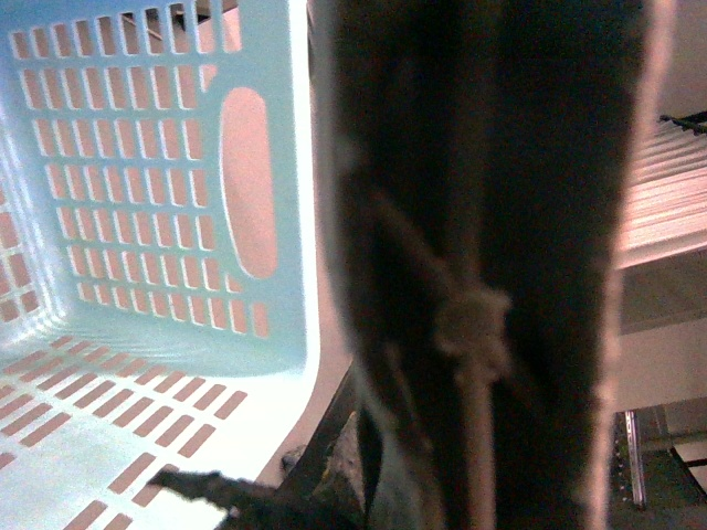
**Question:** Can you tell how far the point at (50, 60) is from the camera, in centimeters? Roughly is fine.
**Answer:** 25 cm or so.

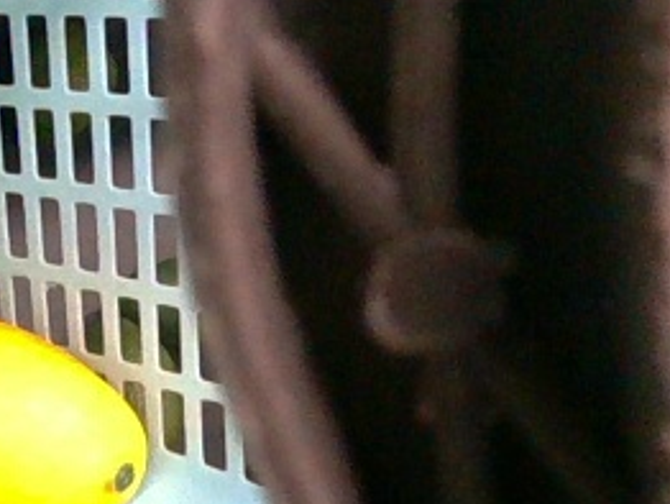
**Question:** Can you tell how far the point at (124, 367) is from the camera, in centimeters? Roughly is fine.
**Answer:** 30 cm or so.

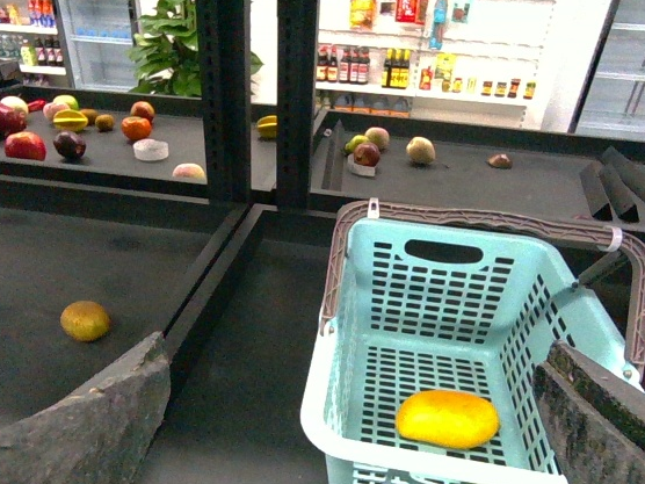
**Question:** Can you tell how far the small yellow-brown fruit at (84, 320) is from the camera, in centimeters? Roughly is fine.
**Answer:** 67 cm or so.

